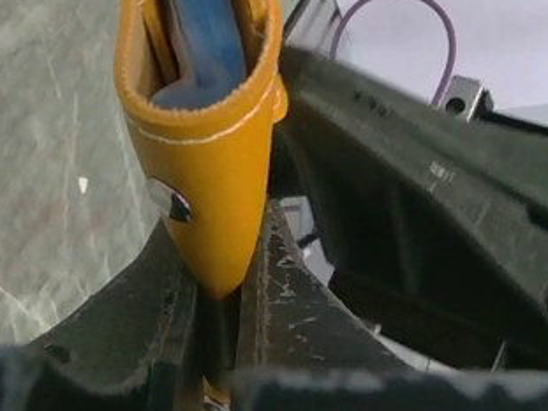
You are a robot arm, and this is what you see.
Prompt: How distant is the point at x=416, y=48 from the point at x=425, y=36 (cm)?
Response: 2.1

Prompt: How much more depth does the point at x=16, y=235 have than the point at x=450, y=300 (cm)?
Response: 22.7

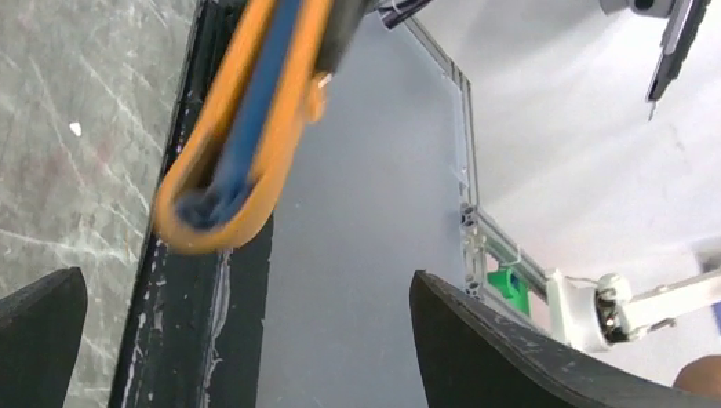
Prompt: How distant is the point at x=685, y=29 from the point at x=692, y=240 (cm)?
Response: 170.5

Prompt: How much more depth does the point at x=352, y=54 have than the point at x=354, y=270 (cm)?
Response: 13.2

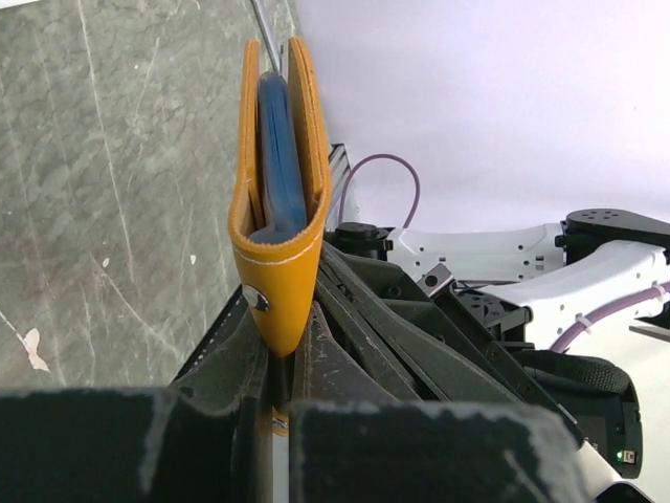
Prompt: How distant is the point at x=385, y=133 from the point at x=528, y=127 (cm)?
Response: 23.3

